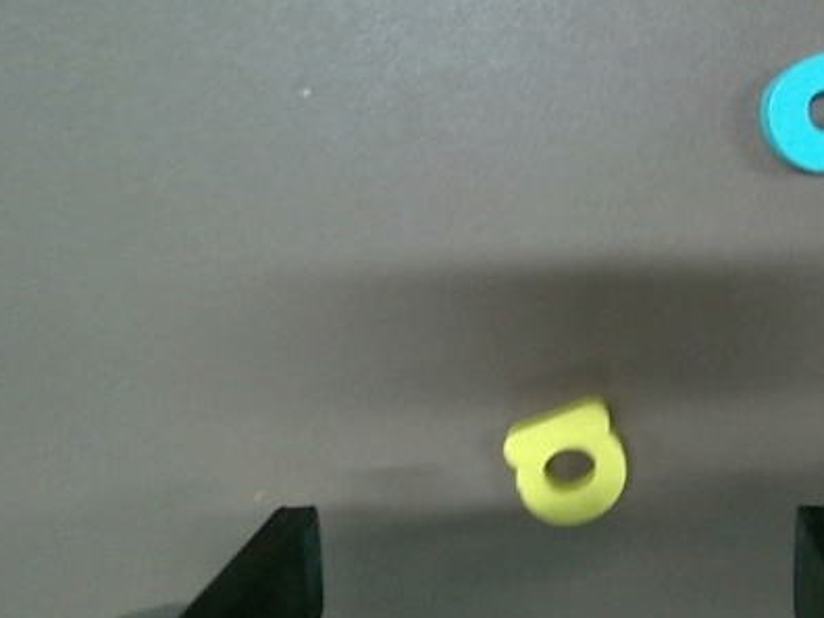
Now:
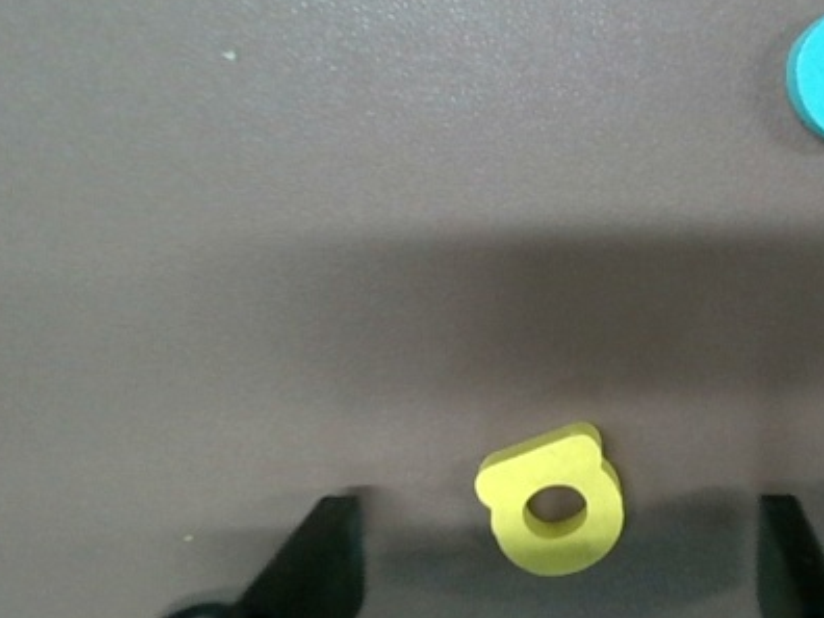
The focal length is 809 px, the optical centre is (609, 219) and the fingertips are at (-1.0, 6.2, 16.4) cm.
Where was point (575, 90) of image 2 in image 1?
[589, 123]
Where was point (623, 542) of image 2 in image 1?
[625, 497]
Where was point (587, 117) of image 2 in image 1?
[599, 146]
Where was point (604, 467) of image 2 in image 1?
[610, 434]
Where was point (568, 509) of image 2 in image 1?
[579, 469]
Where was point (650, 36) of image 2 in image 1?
[650, 81]
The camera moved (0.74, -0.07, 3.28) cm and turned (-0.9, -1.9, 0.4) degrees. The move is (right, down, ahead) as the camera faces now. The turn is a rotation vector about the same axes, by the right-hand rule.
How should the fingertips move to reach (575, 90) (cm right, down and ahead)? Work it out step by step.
Match in image 1: (589, 123)
Lens distortion: small
With the camera's turn undone = (589, 123) rotated by (0.9, 1.9, -0.4) degrees = (615, 110)
Disparity in x = 615 - 575 = 40 px
Pixels from centre = 615 - 609 = 6 px
Depth = (focal length * move right - pixels from centre * move ahead) / disparity = (809 * 0.74 - 6 * 3.28) / 40 = (598.66 - 19.68) / 40 = 578.98 / 40 = 14.5 cm
Right of the camera = (x - centre x) * depth / focal length = (575 - 609) * 14.5 / 809 = -0.6 cm
Down from the camera = (y - centre y) * depth / focal length = (90 - 219) * 14.5 / 809 = -2.3 cm
From the fingertips = (right, down, depth) - fingertips = (-0.6, -2.3, 14.5) - (-1.0, 6.2, 16.4) = (0.4, -8.5, -1.9) cm
Would closing now pinch that exact spot? no
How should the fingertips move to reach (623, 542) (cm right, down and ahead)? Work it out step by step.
Match in image 1: (625, 497)
Lens distortion: small
With the camera's turn undone = (625, 497) rotated by (0.9, 1.9, -0.4) degrees = (654, 483)
Disparity in y = 483 - 542 = -59 px
Pixels from centre = 483 - 219 = 264 px
Depth = (focal length * move down - pixels from centre * move ahead) / disparity = (809 * (-0.07) - 264 * 3.28) / (-59) = (-56.63 - 865.92) / (-59) = -922.55 / (-59) = 15.6 cm
Right of the camera = (x - centre x) * depth / focal length = (623 - 609) * 15.6 / 809 = 0.3 cm
Down from the camera = (y - centre y) * depth / focal length = (542 - 219) * 15.6 / 809 = 6.2 cm
From the fingertips = (right, down, depth) - fingertips = (0.3, 6.2, 15.6) - (-1.0, 6.2, 16.4) = (1.3, 0.0, -0.8) cm
Would closing now pinch that exact spot? yes
